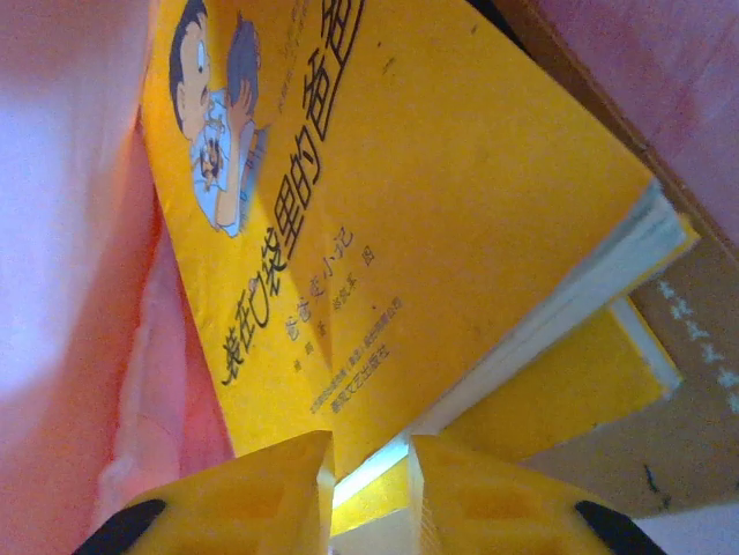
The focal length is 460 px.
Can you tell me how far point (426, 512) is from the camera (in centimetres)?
6.6

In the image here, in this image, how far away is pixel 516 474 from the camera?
0.238 ft

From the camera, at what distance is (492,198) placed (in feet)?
0.237

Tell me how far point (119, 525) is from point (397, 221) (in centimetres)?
6.6

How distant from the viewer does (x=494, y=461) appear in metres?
0.076

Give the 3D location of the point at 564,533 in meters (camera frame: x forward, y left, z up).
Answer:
(0.058, -0.025, -0.032)

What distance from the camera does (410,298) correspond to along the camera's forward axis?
88 mm

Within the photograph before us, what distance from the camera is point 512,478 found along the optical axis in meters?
0.072

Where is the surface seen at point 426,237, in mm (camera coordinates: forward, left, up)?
(85, -11, 8)

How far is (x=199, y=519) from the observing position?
6.1 cm

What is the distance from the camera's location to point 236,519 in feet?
0.199

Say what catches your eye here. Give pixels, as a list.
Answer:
- yellow book [404,174]
